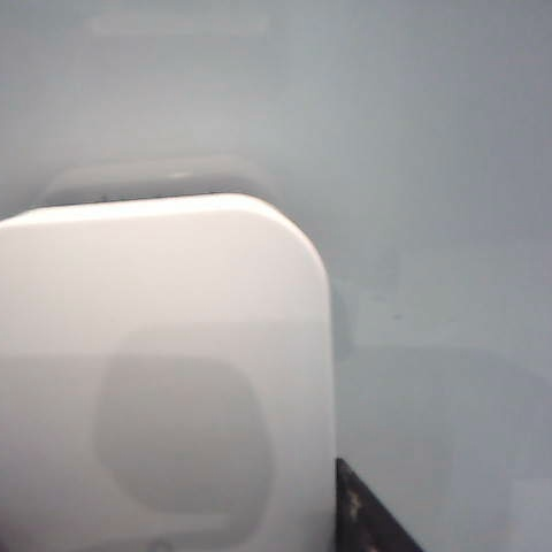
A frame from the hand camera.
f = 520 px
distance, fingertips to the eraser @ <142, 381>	2.6cm
